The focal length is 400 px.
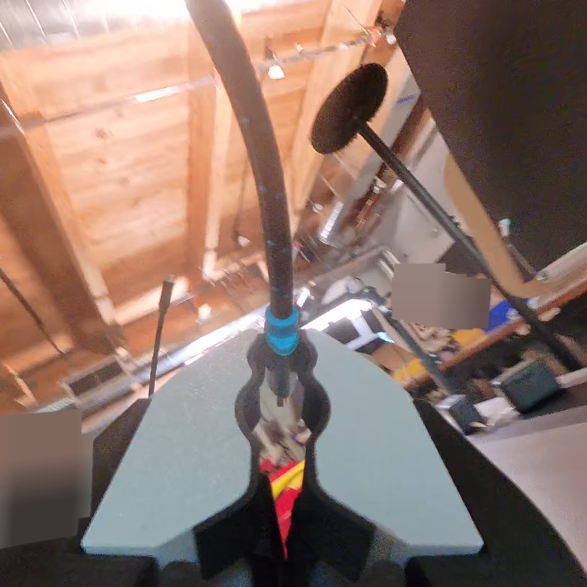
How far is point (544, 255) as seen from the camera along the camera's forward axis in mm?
479

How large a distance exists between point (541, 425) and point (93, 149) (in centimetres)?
341.1

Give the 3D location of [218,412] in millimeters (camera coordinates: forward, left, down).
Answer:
(87, 17, 28)

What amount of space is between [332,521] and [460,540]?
21mm

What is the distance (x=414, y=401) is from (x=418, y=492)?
0.028 meters

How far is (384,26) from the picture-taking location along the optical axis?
12.299 ft

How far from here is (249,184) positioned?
15.455ft

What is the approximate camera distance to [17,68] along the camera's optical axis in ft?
6.878

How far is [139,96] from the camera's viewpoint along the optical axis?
2416 mm

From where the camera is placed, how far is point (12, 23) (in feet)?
5.180

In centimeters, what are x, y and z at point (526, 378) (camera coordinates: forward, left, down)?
(60.3, -35.8, 13.8)

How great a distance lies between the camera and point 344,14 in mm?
3496

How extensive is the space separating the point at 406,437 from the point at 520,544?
1.07 inches

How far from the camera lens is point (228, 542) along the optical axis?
0.064 meters

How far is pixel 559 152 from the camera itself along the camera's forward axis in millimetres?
453

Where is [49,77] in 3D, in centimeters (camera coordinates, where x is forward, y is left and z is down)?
(259.6, 146.5, -124.1)
